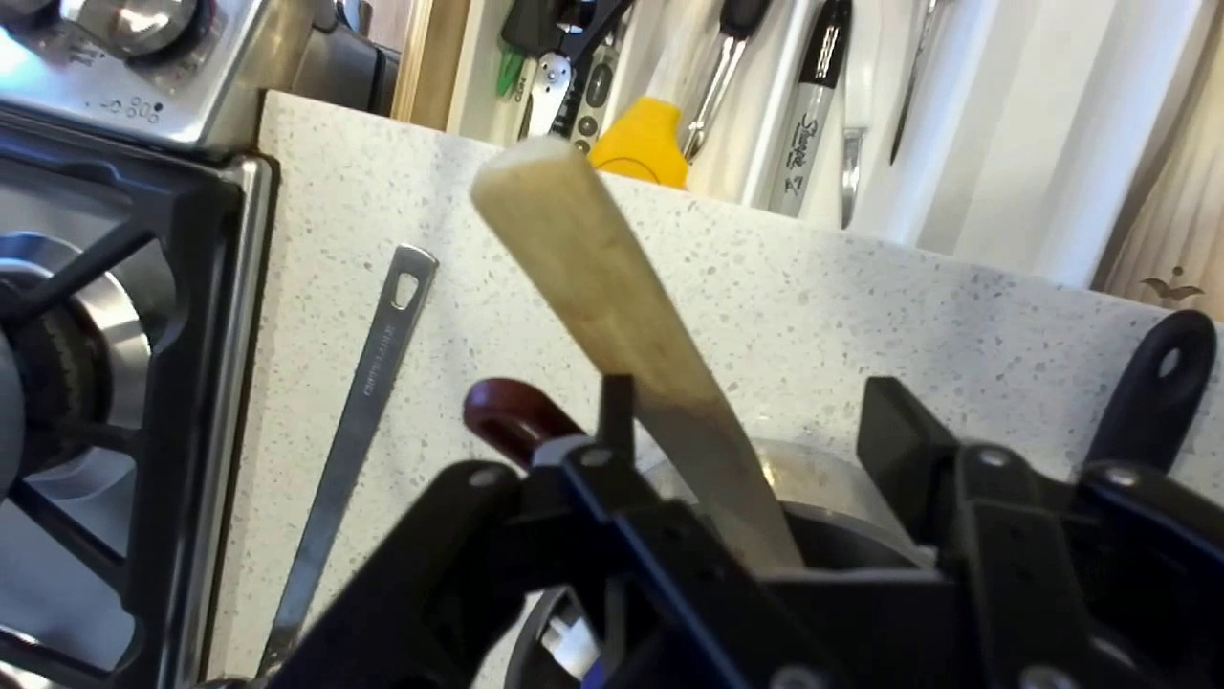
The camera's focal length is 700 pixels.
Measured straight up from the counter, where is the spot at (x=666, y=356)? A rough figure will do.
165 mm

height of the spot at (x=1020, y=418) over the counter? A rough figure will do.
0 mm

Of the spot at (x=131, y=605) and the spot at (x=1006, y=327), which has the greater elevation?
The spot at (x=131, y=605)

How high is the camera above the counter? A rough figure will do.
314 mm

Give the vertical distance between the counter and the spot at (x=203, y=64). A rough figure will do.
24 mm

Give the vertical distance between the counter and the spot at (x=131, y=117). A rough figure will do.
35 mm

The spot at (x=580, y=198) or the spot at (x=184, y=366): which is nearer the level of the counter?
The spot at (x=184, y=366)

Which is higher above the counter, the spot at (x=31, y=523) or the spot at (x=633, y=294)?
The spot at (x=633, y=294)

